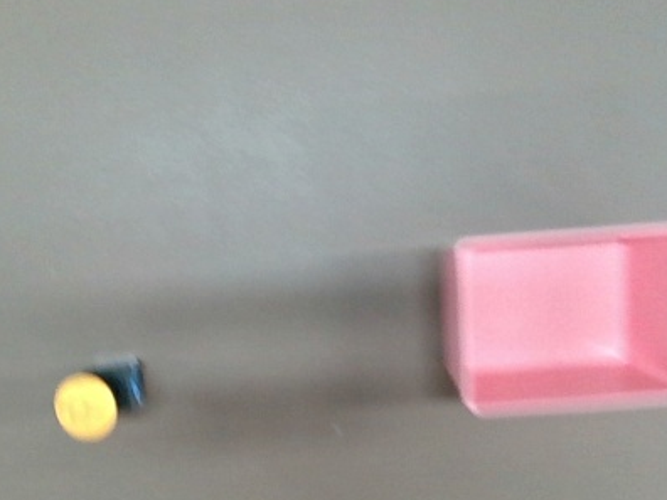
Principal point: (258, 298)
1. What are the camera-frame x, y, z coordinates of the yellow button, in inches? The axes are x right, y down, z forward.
(-4.2, 2.5, 15.7)
